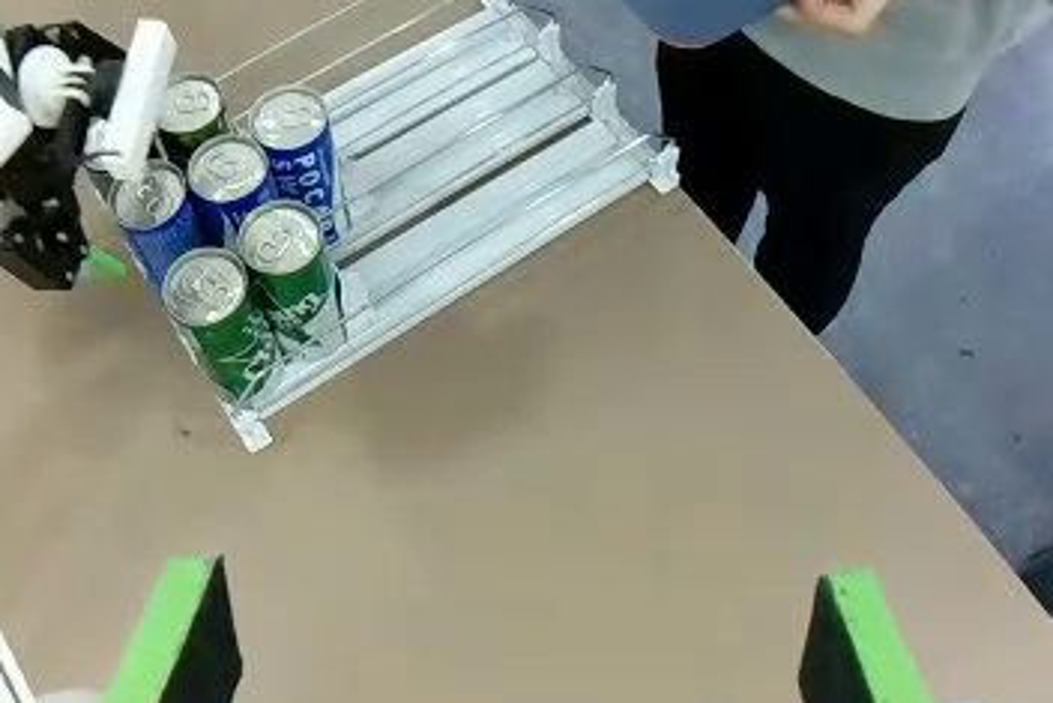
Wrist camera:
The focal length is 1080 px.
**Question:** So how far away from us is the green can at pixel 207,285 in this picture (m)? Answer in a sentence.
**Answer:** In this image, the depth of the green can at pixel 207,285 is roughly 0.624m.

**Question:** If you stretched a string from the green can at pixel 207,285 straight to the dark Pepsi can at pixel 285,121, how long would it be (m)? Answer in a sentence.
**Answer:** The vector from the green can at pixel 207,285 to the dark Pepsi can at pixel 285,121 has a length of 0.125m.

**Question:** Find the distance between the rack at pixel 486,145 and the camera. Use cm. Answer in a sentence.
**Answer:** Along the camera's viewing axis, the rack at pixel 486,145 is 83.1cm out.

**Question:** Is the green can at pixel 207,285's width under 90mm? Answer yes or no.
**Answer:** Yes.

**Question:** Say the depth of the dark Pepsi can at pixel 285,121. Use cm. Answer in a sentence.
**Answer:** The depth of the dark Pepsi can at pixel 285,121 is 68.0cm.

